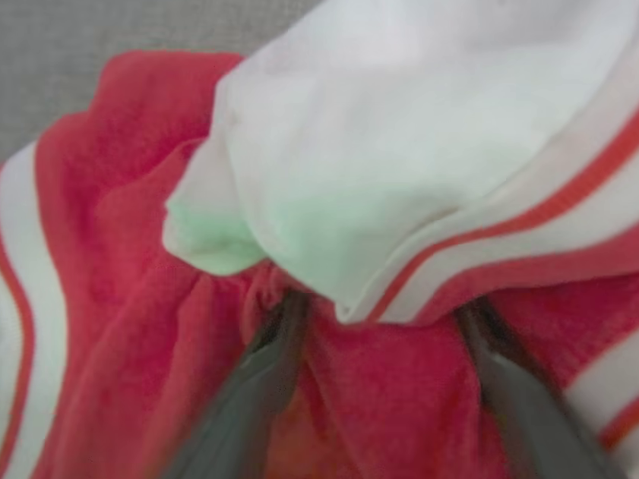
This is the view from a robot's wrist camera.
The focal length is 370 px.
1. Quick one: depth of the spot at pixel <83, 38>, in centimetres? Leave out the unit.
16.1
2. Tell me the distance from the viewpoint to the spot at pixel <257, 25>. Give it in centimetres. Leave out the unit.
15.4
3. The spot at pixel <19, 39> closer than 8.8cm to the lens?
No.
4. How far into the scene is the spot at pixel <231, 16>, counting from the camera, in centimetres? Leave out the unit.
15.7
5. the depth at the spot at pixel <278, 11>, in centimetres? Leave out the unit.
15.6
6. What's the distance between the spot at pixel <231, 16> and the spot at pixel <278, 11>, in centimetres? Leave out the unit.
1.9
